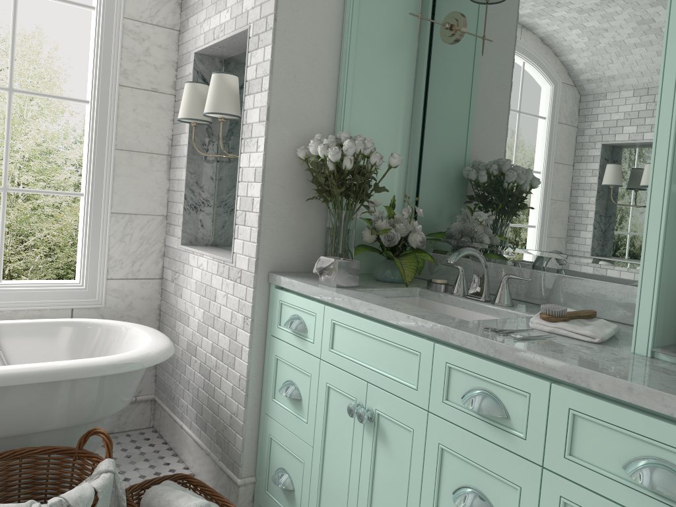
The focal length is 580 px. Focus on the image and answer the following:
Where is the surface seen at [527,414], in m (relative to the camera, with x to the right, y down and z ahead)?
(0.48, 0.47, 1.48)

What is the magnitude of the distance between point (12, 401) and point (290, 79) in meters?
1.71

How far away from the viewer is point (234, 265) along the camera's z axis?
2751 millimetres

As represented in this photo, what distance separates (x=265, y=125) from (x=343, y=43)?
561 mm

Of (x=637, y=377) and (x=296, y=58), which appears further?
(x=296, y=58)

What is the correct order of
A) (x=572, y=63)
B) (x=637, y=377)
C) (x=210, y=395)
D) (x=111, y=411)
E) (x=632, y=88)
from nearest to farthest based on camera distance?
1. (x=637, y=377)
2. (x=632, y=88)
3. (x=572, y=63)
4. (x=111, y=411)
5. (x=210, y=395)

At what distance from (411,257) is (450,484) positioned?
1.02 m

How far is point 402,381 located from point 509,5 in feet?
5.41

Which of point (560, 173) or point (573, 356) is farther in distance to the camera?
point (560, 173)

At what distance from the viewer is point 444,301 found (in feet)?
7.85

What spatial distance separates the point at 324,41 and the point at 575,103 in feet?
3.73

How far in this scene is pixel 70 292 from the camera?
10.8 ft

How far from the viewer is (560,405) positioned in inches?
55.2

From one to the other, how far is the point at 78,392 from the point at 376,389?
4.10ft

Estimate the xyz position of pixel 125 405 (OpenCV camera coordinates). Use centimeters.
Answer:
(-96, 79, 262)

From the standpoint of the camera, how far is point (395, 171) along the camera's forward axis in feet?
9.54

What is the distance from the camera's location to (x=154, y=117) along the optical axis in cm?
347

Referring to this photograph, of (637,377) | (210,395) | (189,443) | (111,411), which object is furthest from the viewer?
(189,443)

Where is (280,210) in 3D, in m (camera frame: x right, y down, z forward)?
(-0.26, -0.08, 2.63)

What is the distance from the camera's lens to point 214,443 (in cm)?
285

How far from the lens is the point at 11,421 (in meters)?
2.24

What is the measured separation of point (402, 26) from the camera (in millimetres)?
2860
